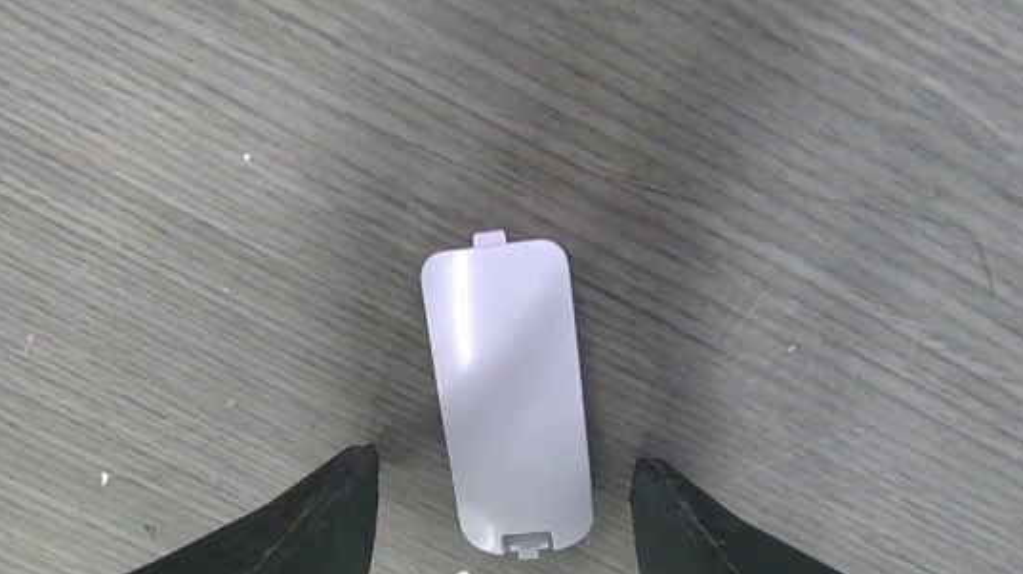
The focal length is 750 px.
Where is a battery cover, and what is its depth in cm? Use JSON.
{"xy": [504, 399], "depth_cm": 13.9}
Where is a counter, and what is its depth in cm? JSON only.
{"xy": [857, 151], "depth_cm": 12.7}
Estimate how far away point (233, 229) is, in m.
0.14
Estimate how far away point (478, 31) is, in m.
0.12
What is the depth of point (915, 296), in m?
0.13
